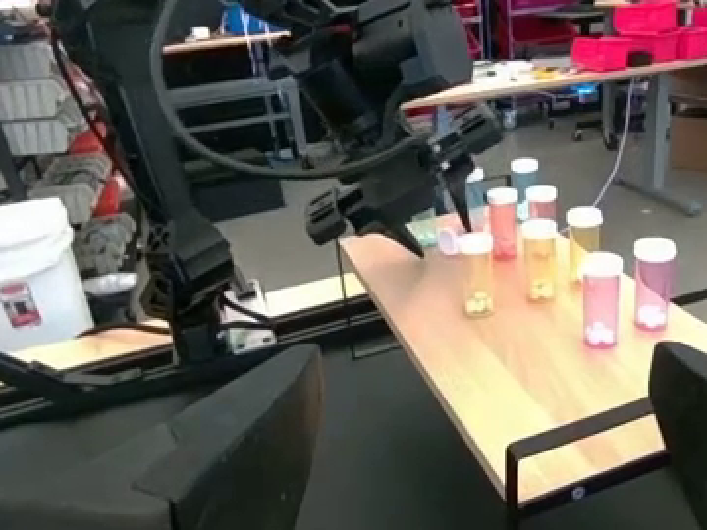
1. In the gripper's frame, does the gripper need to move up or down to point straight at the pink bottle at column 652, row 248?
You'd move down.
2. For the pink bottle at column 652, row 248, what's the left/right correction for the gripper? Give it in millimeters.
I'd say 144 mm to the right.
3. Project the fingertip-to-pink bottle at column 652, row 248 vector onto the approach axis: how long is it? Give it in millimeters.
Roughly 307 mm.
